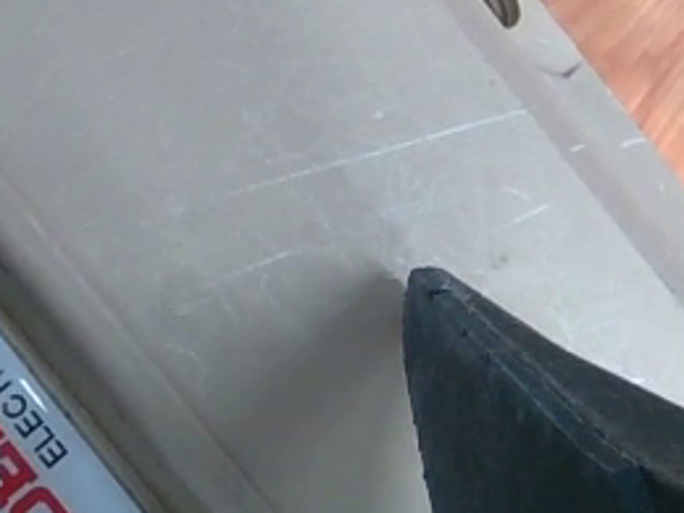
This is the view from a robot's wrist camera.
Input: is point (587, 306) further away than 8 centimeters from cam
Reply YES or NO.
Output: YES
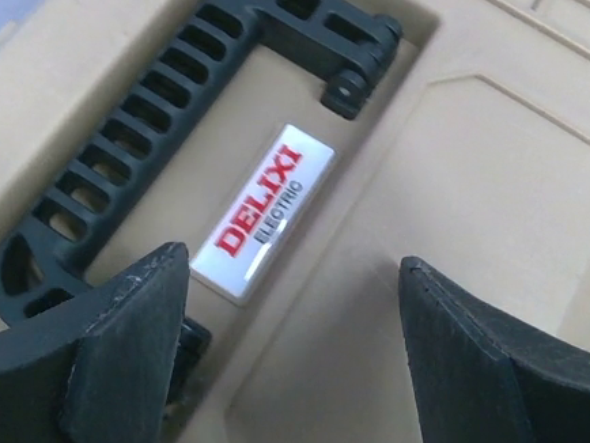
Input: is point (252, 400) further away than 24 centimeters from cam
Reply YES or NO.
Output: NO
